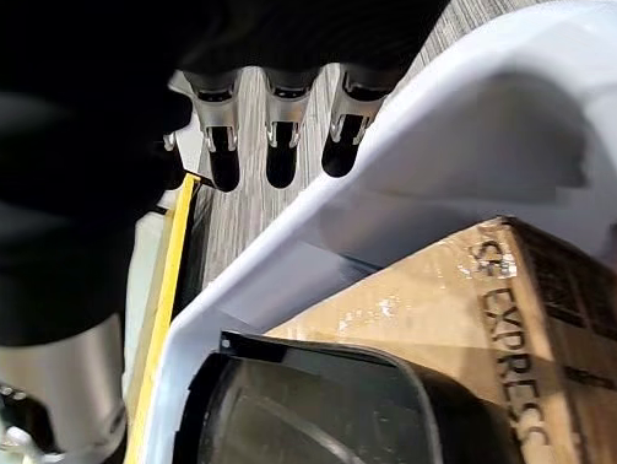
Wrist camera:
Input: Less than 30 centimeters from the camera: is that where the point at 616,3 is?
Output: yep
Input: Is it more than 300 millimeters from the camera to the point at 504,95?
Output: nope
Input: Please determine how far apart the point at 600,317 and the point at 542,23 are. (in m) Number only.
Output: 0.086
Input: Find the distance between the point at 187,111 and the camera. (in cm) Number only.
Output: 6.8
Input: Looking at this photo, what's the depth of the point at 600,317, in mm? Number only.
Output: 127
